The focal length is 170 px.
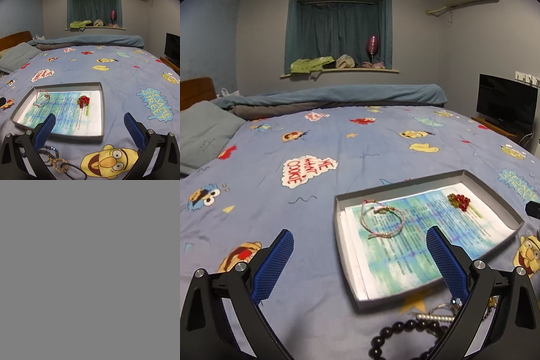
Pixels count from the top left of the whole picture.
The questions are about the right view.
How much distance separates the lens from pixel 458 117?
3.003ft

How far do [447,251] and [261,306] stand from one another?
0.714ft

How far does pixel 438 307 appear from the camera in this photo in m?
0.152

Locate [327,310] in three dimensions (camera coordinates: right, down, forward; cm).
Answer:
(-3.8, 15.2, 15.4)

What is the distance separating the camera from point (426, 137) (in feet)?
1.969

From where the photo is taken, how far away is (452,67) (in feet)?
5.620

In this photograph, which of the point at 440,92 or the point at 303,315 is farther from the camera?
the point at 440,92

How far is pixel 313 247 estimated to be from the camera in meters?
0.238

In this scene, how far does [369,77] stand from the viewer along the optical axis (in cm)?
203.3

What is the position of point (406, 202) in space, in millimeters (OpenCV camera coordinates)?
(87, 42, 311)

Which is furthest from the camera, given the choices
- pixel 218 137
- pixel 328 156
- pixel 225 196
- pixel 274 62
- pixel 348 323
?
pixel 274 62

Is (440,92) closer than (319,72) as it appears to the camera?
Yes

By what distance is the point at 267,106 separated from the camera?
977mm

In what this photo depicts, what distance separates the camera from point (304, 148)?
546 mm

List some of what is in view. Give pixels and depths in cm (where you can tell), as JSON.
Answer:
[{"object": "pink cord bracelet", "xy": [382, 220]}, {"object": "pillow", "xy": [192, 136]}, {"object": "folded blanket", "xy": [333, 97], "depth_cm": 107.5}, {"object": "TV", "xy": [507, 99]}, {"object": "shallow grey box", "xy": [495, 195], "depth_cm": 25.5}, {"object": "silver chain", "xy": [433, 317]}]

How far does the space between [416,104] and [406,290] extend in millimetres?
1287

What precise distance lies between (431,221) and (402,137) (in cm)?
40.3

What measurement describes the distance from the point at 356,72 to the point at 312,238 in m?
2.296
